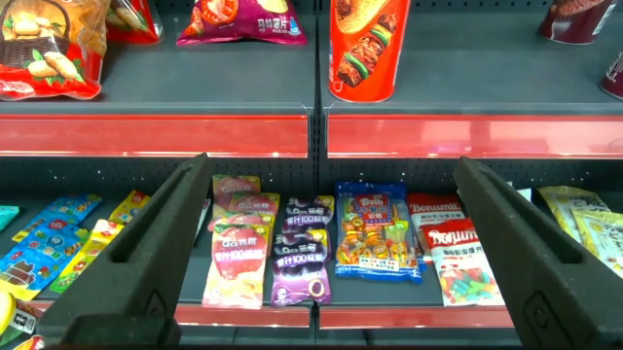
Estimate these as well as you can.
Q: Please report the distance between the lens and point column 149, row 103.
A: 29.6 centimetres
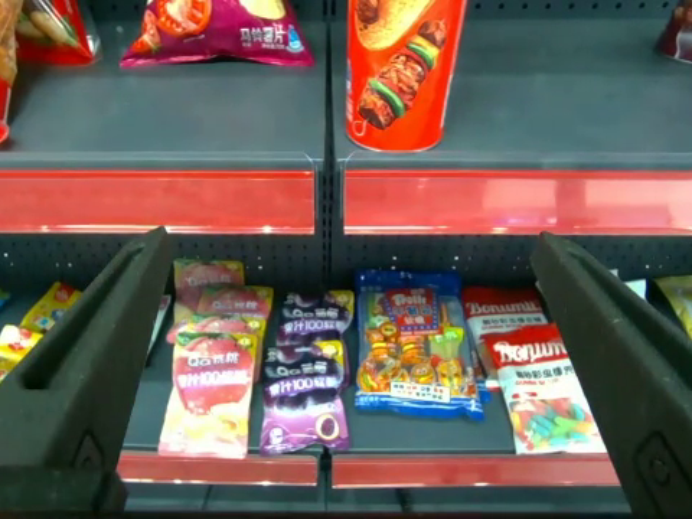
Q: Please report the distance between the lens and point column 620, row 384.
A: 9.3 centimetres
